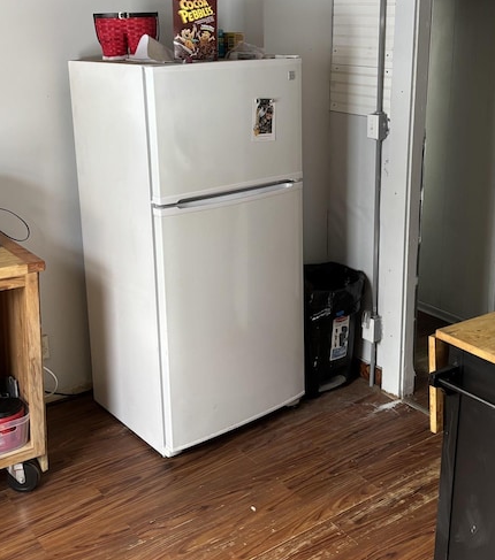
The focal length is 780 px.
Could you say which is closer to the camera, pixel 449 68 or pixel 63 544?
pixel 63 544

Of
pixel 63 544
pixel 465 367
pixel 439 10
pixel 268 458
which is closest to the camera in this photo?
pixel 465 367

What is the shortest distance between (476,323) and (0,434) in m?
1.67

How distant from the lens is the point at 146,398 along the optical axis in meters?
3.09

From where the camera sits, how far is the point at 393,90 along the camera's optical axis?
3253mm

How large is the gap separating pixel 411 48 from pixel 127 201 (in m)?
1.31

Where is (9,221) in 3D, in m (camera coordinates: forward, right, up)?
(3.18, -0.96, 0.24)

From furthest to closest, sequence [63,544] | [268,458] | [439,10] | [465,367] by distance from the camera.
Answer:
[439,10] > [268,458] > [63,544] > [465,367]

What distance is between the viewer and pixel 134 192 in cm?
285

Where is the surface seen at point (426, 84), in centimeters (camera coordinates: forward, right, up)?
(318, 74, 81)

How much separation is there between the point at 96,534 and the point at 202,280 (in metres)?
0.96

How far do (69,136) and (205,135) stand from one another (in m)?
0.75

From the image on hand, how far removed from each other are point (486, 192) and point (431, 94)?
25.5 inches

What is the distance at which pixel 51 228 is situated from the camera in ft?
10.8

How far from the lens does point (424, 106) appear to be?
321 cm

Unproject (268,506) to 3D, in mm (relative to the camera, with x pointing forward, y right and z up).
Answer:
(2806, 77, -813)

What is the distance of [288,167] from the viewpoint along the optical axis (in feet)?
10.1

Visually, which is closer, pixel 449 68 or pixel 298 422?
pixel 298 422

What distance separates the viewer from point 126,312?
3.09 meters

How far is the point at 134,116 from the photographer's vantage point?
8.94ft

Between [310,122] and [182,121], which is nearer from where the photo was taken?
[182,121]

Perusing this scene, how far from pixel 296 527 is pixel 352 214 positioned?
60.3 inches

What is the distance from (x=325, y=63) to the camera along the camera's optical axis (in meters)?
3.52
